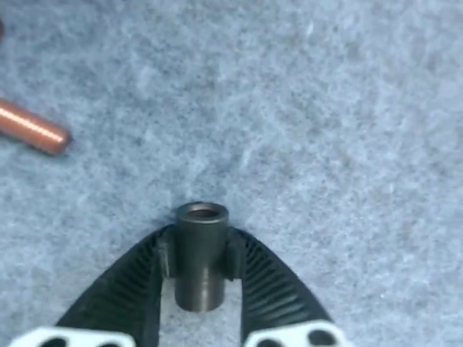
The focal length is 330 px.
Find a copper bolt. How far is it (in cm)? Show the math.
Location: (19, 123)
Edge pixels: (24, 141), (37, 115)
Span in pixels = sqrt((37 - 24)**2 + (141 - 115)**2) = 29 px
Physical span ~ 1.1 cm
Distance = focal length * physical span / span in pixels = 330 * 1.1 / 29 = 12.5 cm
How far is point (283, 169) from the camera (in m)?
0.14
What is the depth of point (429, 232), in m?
0.15
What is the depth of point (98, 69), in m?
0.13
